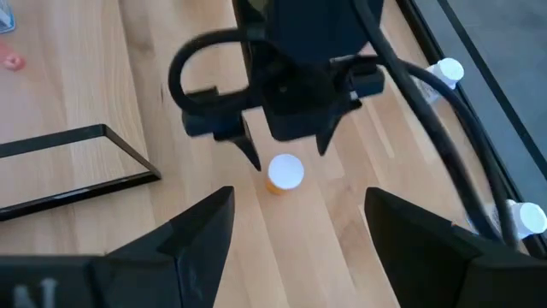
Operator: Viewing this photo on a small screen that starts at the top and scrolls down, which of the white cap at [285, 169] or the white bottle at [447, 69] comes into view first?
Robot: The white bottle
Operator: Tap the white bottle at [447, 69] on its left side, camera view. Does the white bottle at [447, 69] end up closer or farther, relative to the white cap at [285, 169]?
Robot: Farther
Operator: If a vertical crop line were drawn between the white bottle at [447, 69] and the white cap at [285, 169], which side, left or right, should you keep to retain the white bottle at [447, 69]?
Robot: Right
